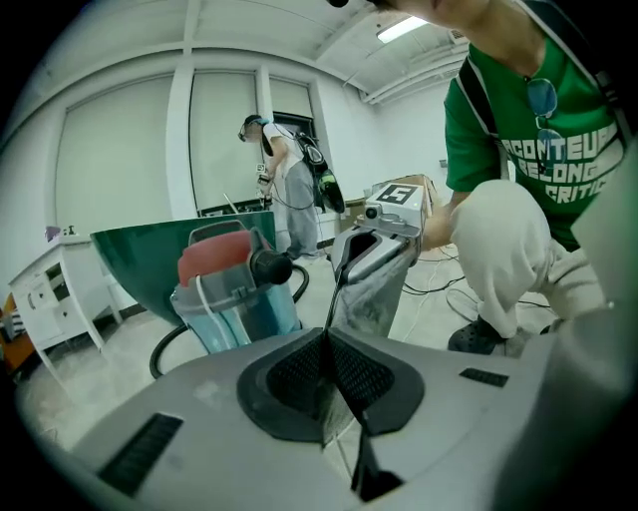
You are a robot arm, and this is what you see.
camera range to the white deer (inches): No white deer in this image.
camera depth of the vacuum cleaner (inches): 10
